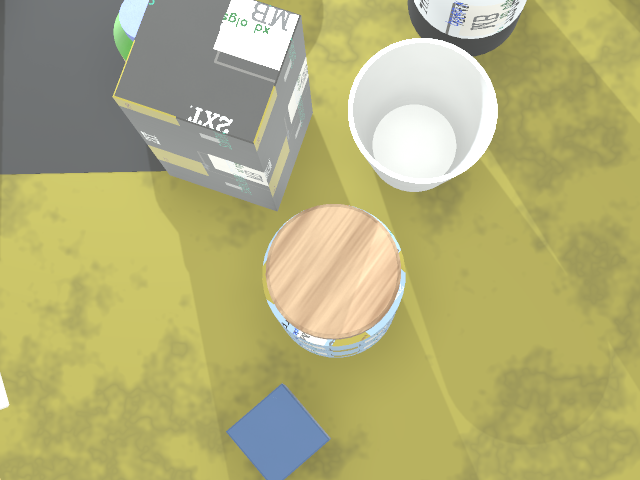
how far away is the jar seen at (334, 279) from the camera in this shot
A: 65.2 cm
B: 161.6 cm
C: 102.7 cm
A: 65.2 cm
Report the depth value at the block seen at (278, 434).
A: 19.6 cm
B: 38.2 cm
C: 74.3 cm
C: 74.3 cm
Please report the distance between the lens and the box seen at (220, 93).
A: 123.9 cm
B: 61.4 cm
B: 61.4 cm
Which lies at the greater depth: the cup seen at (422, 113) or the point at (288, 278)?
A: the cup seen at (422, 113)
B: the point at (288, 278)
A: the cup seen at (422, 113)
